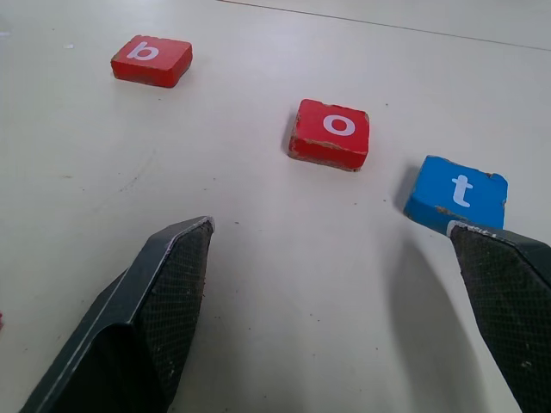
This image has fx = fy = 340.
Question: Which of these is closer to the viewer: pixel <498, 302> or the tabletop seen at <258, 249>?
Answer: Pixel <498, 302>

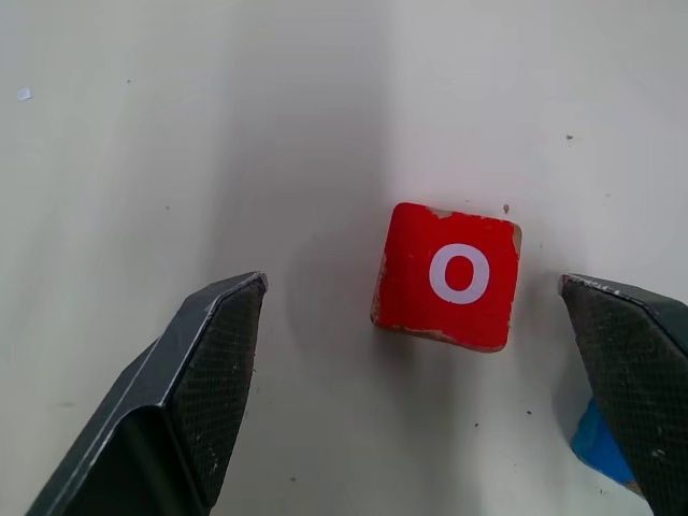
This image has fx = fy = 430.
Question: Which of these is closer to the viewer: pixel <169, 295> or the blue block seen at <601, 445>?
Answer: The blue block seen at <601, 445>

